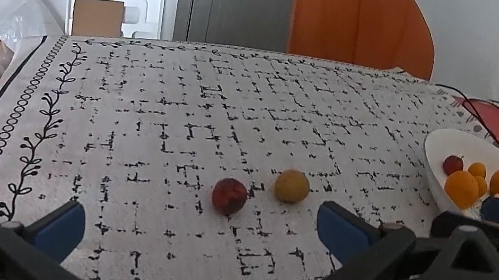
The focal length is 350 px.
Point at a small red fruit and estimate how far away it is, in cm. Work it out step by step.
Location: (228, 196)
Endpoints: (220, 213), (237, 180)
Size in pixels = √((237 - 220)² + (213 - 180)²) = 37 px
Actual size ≈ 2.6 cm
Distance from the camera = focal length · actual size / size in pixels = 350 · 2.6 / 37 = 24.6 cm
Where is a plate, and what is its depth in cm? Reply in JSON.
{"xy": [443, 143], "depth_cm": 33.1}
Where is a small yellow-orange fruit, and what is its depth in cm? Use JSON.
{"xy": [478, 168], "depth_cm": 30.5}
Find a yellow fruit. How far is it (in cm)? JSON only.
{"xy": [462, 190], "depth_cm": 26.2}
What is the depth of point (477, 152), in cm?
33.3
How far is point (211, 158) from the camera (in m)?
0.29
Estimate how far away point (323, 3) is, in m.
0.73
